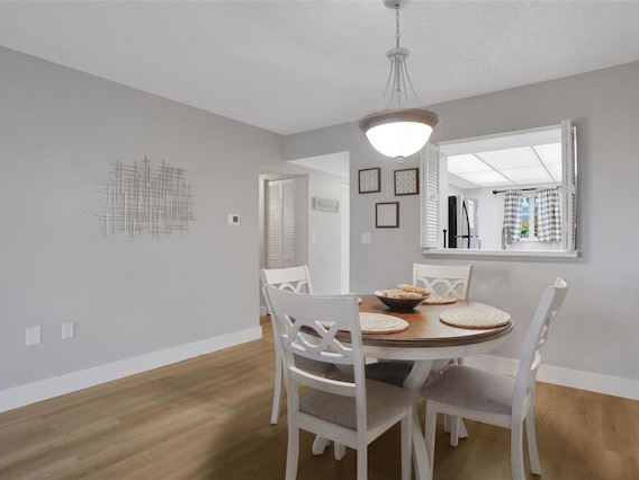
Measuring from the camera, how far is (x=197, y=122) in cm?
374

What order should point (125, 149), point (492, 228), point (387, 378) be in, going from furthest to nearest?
point (492, 228) > point (125, 149) > point (387, 378)

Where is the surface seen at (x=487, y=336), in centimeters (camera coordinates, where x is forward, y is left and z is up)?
(153, -69, -39)

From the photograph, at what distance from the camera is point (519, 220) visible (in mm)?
7004

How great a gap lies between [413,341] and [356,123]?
9.96ft

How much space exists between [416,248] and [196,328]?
7.40 feet

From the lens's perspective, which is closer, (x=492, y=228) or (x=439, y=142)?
(x=439, y=142)

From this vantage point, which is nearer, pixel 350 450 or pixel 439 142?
pixel 350 450

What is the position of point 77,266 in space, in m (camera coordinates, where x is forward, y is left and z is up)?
(2.90, 1.81, -0.20)

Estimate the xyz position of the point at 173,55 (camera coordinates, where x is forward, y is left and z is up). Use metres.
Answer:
(2.66, 1.00, 1.27)

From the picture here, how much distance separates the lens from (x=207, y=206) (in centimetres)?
383

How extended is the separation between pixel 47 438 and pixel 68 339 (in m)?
0.84

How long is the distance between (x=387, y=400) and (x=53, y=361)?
8.25ft

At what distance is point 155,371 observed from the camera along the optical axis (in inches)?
129

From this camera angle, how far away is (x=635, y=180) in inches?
101

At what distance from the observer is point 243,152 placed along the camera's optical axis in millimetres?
4194

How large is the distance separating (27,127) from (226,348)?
8.15 feet

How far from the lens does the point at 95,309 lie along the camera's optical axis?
300 centimetres

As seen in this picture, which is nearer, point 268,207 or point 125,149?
point 125,149

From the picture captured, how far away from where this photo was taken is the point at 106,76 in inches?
118

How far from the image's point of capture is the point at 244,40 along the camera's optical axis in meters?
2.42

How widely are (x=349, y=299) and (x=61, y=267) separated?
249cm

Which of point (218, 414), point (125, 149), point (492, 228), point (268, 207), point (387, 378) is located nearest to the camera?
point (387, 378)
